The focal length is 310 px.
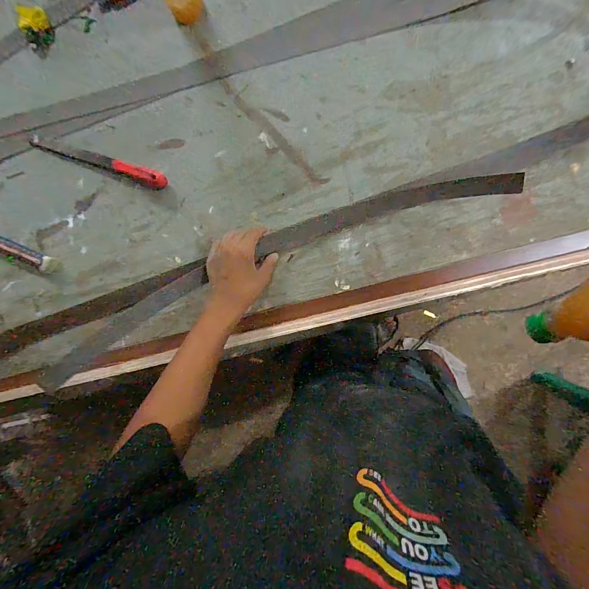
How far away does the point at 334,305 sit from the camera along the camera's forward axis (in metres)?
0.526

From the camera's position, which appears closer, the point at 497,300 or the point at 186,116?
the point at 186,116

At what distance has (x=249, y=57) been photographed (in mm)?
567

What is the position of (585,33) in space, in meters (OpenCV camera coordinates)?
(0.433, -0.387, 0.460)

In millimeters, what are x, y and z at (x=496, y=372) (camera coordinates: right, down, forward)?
(863, 334, 1322)

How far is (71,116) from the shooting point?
593 mm

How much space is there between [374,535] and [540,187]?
547 mm

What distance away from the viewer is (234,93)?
544mm

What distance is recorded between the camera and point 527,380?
1.256 metres

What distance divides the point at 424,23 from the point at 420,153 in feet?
0.642

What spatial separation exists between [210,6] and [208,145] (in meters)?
0.232

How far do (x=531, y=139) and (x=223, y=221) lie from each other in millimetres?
511

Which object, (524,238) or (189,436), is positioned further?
(524,238)

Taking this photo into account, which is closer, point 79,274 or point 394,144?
point 394,144

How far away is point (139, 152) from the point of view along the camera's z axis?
57.5cm

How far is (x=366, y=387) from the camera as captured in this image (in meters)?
0.539

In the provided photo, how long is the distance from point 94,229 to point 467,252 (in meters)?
0.677

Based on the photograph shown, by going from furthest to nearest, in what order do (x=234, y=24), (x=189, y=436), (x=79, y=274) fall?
(x=79, y=274)
(x=234, y=24)
(x=189, y=436)

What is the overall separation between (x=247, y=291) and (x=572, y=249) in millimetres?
496

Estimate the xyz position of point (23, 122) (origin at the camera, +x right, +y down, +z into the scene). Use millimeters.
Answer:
(-529, -338, 606)

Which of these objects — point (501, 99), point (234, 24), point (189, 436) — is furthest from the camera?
point (234, 24)

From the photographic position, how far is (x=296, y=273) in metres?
0.530

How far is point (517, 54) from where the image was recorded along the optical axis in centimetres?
47.7
